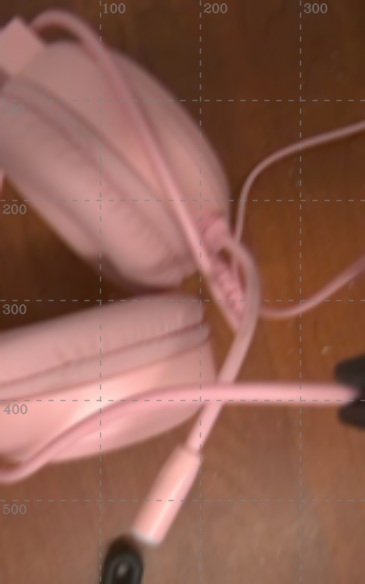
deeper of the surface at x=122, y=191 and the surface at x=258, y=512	The surface at x=258, y=512
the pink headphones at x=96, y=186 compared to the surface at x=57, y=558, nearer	The pink headphones at x=96, y=186
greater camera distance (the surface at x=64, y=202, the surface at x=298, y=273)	The surface at x=298, y=273
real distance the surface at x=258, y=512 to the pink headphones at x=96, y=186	21.6 cm
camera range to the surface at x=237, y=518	27.4 cm
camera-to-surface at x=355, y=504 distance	28.2 cm
